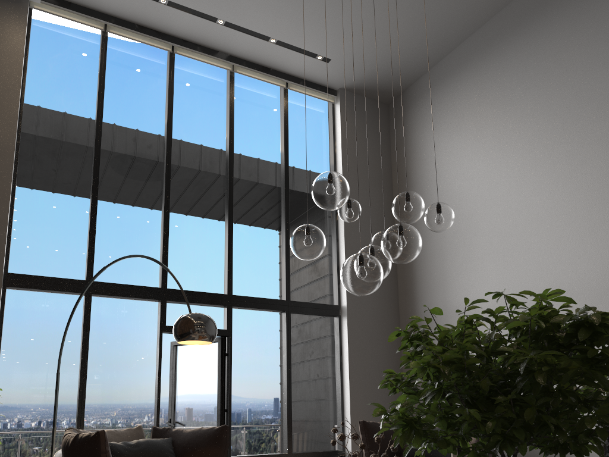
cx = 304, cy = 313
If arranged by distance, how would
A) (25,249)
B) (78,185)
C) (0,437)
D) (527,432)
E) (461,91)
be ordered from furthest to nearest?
1. (461,91)
2. (78,185)
3. (25,249)
4. (0,437)
5. (527,432)

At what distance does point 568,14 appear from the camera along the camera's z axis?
5.75m

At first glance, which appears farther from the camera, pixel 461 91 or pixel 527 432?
pixel 461 91

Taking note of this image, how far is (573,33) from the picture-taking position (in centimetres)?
567

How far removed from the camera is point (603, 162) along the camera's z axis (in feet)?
17.2

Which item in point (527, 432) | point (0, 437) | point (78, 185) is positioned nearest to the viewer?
point (527, 432)

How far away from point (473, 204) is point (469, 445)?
6633mm

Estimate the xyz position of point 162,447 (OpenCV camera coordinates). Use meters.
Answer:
(-1.20, 1.13, 4.40)

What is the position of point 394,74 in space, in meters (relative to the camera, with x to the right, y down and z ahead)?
(1.35, -3.59, 7.83)

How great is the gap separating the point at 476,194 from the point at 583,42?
1950 millimetres

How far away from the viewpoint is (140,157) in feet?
21.8

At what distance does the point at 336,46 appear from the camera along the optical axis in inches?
284

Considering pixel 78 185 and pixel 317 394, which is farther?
pixel 317 394

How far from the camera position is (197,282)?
22.1 ft

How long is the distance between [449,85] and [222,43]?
126 inches

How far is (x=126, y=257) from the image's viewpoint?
445 centimetres

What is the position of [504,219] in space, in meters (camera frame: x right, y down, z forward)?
(2.42, -1.13, 6.31)

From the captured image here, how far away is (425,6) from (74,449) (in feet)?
21.0

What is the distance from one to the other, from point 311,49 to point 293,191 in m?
1.95

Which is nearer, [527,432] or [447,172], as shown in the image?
[527,432]

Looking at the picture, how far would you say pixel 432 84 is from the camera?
7662 millimetres

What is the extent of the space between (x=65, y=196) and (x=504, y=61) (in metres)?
5.60

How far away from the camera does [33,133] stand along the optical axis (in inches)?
239
